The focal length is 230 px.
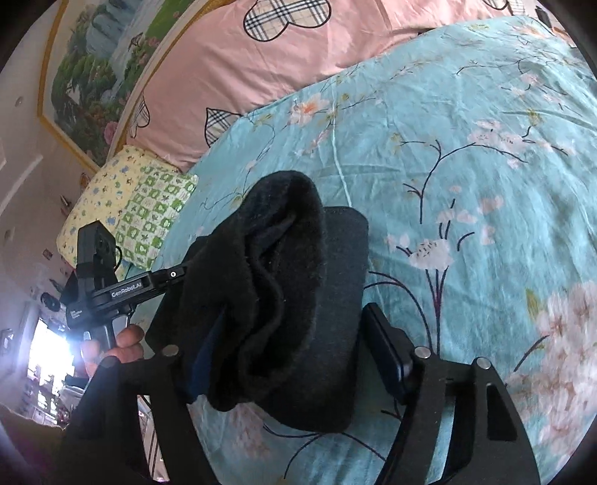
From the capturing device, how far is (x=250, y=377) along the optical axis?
0.093 m

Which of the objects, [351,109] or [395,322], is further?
[351,109]

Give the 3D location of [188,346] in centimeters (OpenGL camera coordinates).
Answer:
(-4.1, -3.9, -7.5)

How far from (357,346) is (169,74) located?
2.575 feet

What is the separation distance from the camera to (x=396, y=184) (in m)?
0.163

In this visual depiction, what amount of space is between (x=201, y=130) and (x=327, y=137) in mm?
513

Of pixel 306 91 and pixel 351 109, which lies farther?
pixel 306 91

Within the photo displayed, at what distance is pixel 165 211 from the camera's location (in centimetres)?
63.8

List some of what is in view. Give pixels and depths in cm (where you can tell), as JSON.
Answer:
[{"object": "framed painting", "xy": [93, 75]}, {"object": "green checked pillow", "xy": [153, 220], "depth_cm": 61.8}, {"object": "pants", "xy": [284, 231]}]

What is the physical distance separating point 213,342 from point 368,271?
0.322 ft

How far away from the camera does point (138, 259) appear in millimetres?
584

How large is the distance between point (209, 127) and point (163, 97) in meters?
0.198

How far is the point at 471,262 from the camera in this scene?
3.59 inches

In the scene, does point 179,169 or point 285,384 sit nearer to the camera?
point 285,384

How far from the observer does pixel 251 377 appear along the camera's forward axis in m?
0.093

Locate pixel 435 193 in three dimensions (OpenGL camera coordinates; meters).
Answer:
(0.095, 0.035, -0.131)

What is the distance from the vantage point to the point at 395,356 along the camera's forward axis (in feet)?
0.232

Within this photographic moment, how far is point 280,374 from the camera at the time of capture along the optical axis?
0.089 meters
